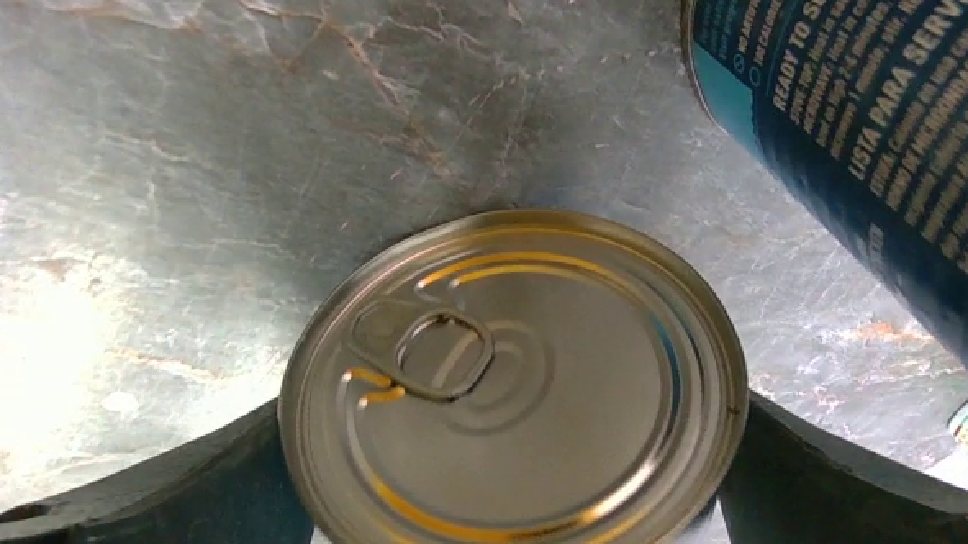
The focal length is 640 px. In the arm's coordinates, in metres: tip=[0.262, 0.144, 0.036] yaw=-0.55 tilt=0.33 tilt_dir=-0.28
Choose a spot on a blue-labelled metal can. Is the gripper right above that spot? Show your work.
Blue-labelled metal can: pixel (872, 61)
Going straight down, the gripper lands at: (516, 398)
Gap right in the image ≈ 0.044 m
Gap up in the image ≈ 0.082 m
Image right, in the arm's axes = (cos(yaw), sin(yaw)) = (cos(-0.55), sin(-0.55)) = (0.853, -0.523)
Image up, in the arm's axes = (-sin(yaw), cos(yaw)) = (0.523, 0.853)
Move = gap right * image right + gap up * image up = 0.044 * (0.853, -0.523) + 0.082 * (0.523, 0.853) = (0.080, 0.047) m
New position = tip + move = (0.262, 0.144) + (0.080, 0.047) = (0.342, 0.191) m
Distance to move = sqrt(0.080^2 + 0.047^2) = 0.093 m
Lined up (within 0.02 m)? 0.093 >= 0.02, so no
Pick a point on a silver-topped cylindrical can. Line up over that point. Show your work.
Silver-topped cylindrical can: pixel (515, 397)
Going straight down, the gripper lands at: (516, 398)
Gap right in the image ≈ -0.007 m
Gap up in the image ≈ 0.029 m
Image right, in the arm's axes = (cos(yaw), sin(yaw)) = (cos(-0.55), sin(-0.55)) = (0.853, -0.523)
Image up, in the arm's axes = (-sin(yaw), cos(yaw)) = (0.523, 0.853)
Move = gap right * image right + gap up * image up = -0.007 * (0.853, -0.523) + 0.029 * (0.523, 0.853) = (0.009, 0.028) m
New position = tip + move = (0.262, 0.144) + (0.009, 0.028) = (0.271, 0.172) m
Distance to move = sqrt(0.009^2 + 0.028^2) = 0.029 m
Already lined up (within 0.02 m)? 0.029 >= 0.02, so no
